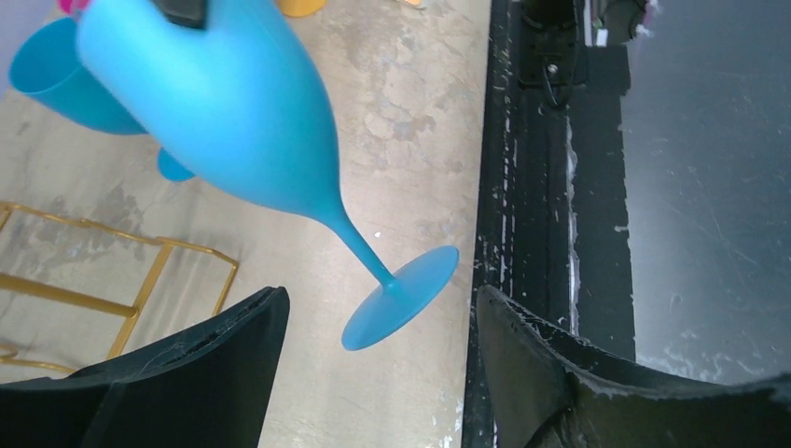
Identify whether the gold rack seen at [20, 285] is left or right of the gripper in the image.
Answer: left
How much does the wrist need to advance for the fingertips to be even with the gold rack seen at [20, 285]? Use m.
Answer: 0.074
